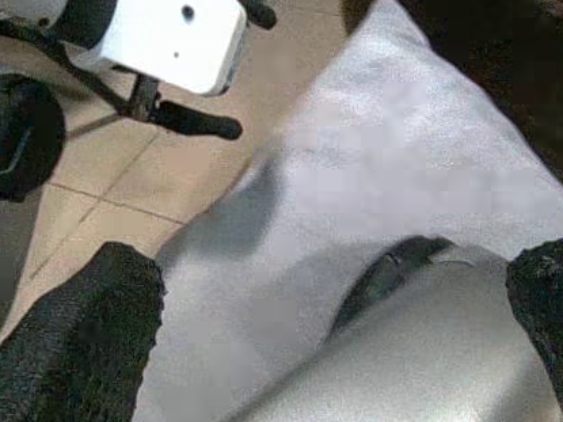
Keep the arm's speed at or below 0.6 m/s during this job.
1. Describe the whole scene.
A large whitish-grey fabric item with a pointed corner fills the middle of the view, with dark textured gripper fingers at the left and right edges. A smooth silvery-grey shape is at the bottom, and a white device with black parts stands over beige floor tiles at the upper left. The upper right corner is dark.
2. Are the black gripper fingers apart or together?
Apart
3. Please report the distance between the lens and the point @ (406, 168). Round it.
approx. 29cm
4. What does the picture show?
A gripper's view of a large pale fabric item, with a tiled floor and a white and black device nearby.
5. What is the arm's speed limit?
0.6 m/s
